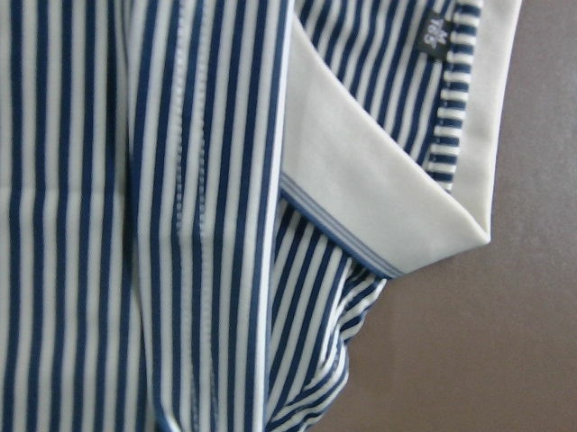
[request] How much farther into the scene does the spot at pixel x=541, y=317 lie than the spot at pixel x=468, y=133? Report lengths in centimeters. Use a full sentence.
[reply] The depth offset of the spot at pixel x=541, y=317 relative to the spot at pixel x=468, y=133 is 3.2 centimetres.
[request] Determine the distance from the spot at pixel x=316, y=231 to the spot at pixel x=518, y=105. Report lengths in centimeters. Use a full sentence.
[reply] The distance separating the spot at pixel x=316, y=231 and the spot at pixel x=518, y=105 is roughly 10.3 centimetres.
[request] In the actual world, the spot at pixel x=63, y=285 is how far from the spot at pixel x=449, y=19? Report lengths in centimeters. Use a full sentence.
[reply] The vector from the spot at pixel x=63, y=285 to the spot at pixel x=449, y=19 has a length of 16.0 centimetres.
[request] depth from camera for the spot at pixel x=316, y=231
Report lengths in centimeters. Use a full sentence.
[reply] The range from the camera to the spot at pixel x=316, y=231 is 14.9 centimetres.
